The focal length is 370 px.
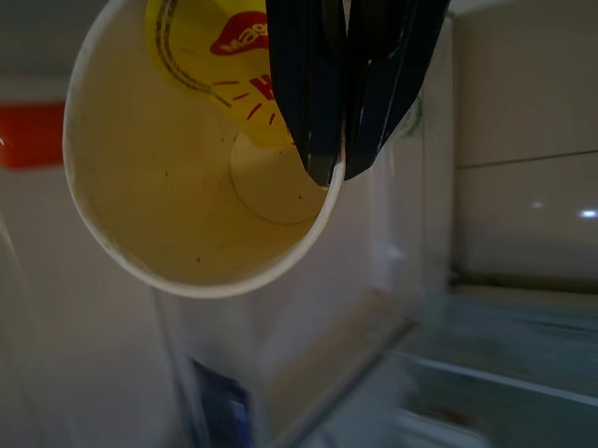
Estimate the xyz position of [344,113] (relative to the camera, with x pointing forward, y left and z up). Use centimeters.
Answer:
(7.4, -0.9, 2.3)

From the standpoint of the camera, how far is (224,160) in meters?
0.167

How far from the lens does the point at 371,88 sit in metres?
0.067

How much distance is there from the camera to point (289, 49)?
6.5 centimetres

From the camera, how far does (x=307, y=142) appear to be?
0.264ft

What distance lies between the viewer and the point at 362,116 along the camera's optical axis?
71mm

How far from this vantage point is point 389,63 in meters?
0.063

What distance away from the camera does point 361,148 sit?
7.9 cm

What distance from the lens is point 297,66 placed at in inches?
2.75

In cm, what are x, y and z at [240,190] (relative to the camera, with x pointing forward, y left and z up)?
(17.5, 2.8, 1.9)

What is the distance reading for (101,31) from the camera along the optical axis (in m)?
0.097

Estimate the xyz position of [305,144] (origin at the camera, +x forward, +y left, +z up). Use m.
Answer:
(0.085, -0.001, 0.020)
